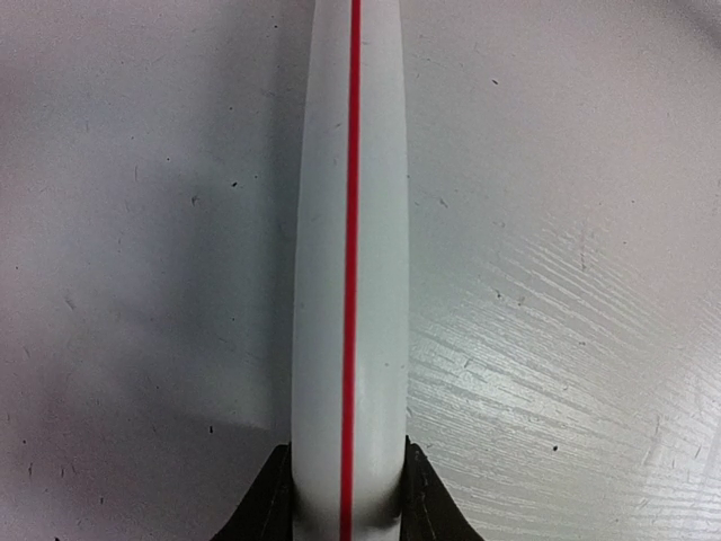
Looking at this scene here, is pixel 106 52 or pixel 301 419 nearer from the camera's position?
pixel 301 419

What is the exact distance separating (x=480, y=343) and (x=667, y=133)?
0.122m

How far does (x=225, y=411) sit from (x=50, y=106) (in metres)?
0.139

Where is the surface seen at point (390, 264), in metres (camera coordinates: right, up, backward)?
(0.010, 0.000, -0.095)

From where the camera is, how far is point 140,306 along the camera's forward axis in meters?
0.102

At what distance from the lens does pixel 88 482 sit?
0.092 m

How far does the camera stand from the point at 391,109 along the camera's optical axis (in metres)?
0.105

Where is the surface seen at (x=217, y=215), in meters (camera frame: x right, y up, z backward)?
(-0.039, 0.014, -0.107)

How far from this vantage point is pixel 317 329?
0.293 feet

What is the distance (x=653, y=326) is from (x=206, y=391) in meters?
0.145

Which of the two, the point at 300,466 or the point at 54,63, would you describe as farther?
the point at 54,63

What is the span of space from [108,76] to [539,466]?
0.664 ft

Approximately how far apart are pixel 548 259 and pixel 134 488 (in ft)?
0.481

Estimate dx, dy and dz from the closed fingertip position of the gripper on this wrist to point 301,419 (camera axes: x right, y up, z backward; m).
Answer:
(-0.012, 0.014, 0.007)

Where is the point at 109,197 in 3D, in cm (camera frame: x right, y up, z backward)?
(-7.9, 2.2, -10.8)

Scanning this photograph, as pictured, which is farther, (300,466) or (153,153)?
(153,153)

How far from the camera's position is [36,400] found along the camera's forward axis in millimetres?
96

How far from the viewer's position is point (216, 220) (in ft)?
0.350

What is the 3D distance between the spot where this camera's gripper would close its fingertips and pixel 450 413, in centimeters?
2.9

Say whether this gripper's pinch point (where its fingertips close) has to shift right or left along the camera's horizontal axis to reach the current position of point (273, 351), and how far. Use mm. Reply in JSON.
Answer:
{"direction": "left", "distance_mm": 21}

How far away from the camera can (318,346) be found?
0.290 ft

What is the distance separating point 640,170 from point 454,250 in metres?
0.084

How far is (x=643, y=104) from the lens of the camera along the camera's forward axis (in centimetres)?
11.7

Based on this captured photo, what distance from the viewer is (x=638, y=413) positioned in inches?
3.83

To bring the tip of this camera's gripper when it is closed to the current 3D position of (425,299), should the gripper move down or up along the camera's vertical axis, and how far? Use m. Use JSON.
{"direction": "up", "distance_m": 0.042}
